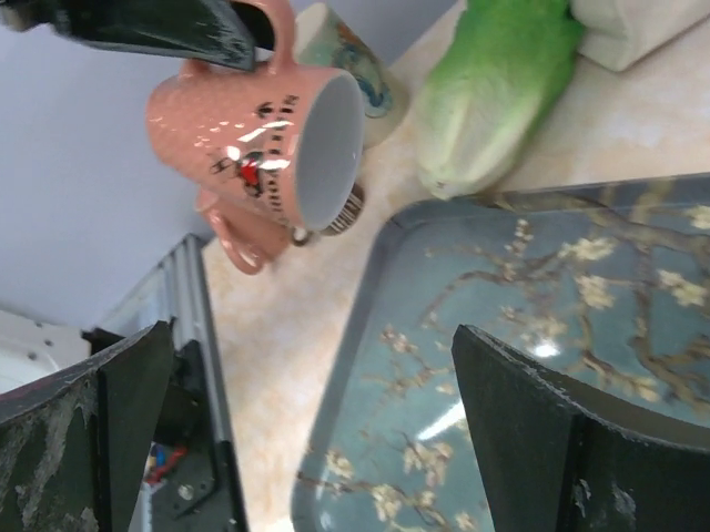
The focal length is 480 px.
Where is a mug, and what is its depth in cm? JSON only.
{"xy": [257, 132], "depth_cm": 18.1}
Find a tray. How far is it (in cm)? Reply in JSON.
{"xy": [523, 265], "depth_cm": 35.8}
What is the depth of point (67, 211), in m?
0.665
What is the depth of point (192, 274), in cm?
68.9
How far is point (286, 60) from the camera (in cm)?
18.4
